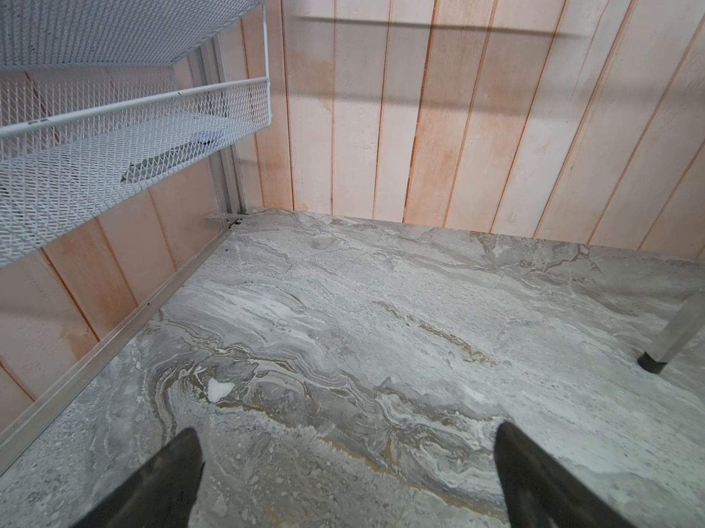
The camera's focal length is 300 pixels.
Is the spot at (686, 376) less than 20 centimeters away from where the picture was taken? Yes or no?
no

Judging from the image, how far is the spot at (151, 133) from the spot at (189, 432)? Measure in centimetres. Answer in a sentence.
The distance separating the spot at (151, 133) and the spot at (189, 432) is roughly 20.1 centimeters.

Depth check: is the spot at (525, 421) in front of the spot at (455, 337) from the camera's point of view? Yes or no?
yes

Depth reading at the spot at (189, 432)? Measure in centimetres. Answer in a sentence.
From the viewpoint of this photo, the spot at (189, 432) is 8.9 centimeters away.

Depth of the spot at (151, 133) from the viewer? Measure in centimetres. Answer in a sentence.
The distance between the lens and the spot at (151, 133) is 20.7 centimeters.

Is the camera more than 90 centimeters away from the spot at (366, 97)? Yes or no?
no

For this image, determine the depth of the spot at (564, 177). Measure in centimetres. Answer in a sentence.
The spot at (564, 177) appears at a camera distance of 42.0 centimeters.

